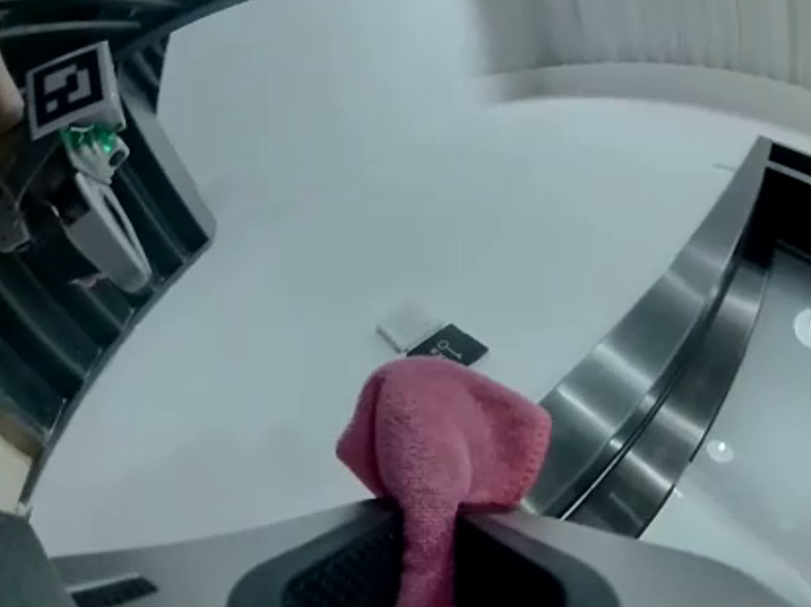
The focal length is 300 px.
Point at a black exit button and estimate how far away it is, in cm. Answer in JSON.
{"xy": [450, 344], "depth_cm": 40.6}
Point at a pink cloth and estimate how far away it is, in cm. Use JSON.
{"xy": [436, 439], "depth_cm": 10.4}
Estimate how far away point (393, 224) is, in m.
0.72
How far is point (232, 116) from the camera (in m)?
1.81
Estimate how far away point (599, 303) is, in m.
0.38
